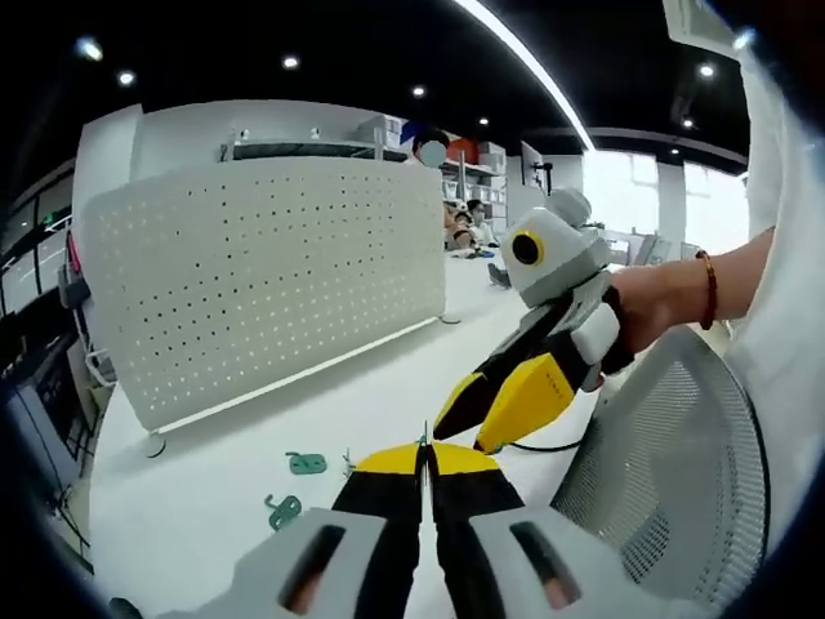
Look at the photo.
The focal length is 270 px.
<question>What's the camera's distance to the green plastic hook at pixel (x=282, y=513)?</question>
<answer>around 18.4 centimetres</answer>
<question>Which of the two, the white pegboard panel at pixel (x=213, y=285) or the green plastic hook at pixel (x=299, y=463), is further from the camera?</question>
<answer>the white pegboard panel</answer>
